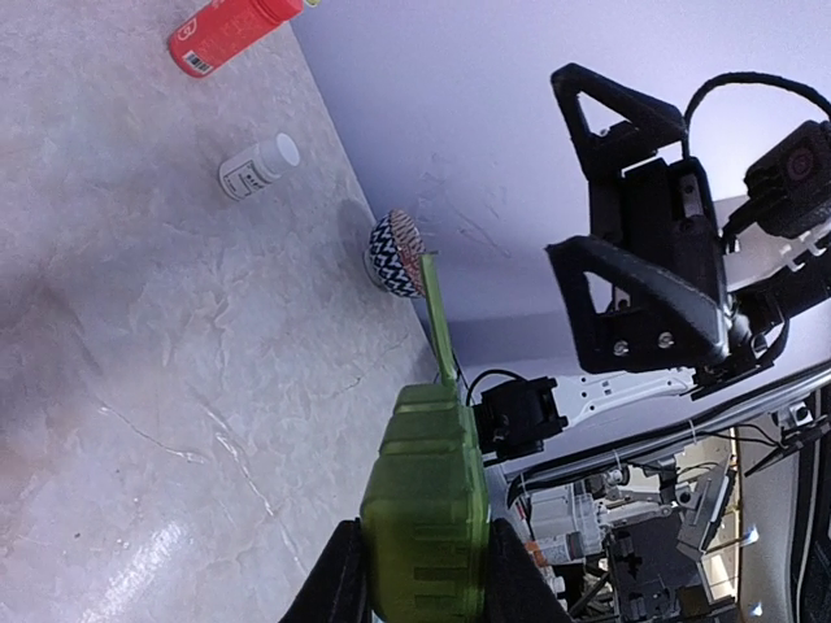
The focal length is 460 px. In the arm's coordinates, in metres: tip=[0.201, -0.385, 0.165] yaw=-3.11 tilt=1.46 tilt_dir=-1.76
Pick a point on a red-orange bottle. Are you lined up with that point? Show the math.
Red-orange bottle: at (226, 26)
Where the gripper would land if lowered vertically: (91, 562)
Error right in the image ≈ -0.139 m, ignoring height (the point only appears right of the landing spot because of the viewpoint)
Error up in the image ≈ 0.323 m
Image right, in the arm's axes = (cos(yaw), sin(yaw)) = (cos(-3.11), sin(-3.11)) = (-1.000, -0.032)
Image up, in the arm's axes = (-sin(yaw), cos(yaw)) = (0.032, -1.000)
Move = error right × image right + error up × image up = -0.139 × (-1.000, -0.032) + 0.323 × (0.032, -1.000) = (0.149, -0.319) m
Goal = tip + move = (0.201, -0.385) + (0.149, -0.319) = (0.350, -0.704) m
Length of the move = √(0.149² + (-0.319)²) = 0.352 m
Lined up (within 0.02 m)? 0.352 ≥ 0.02, so no
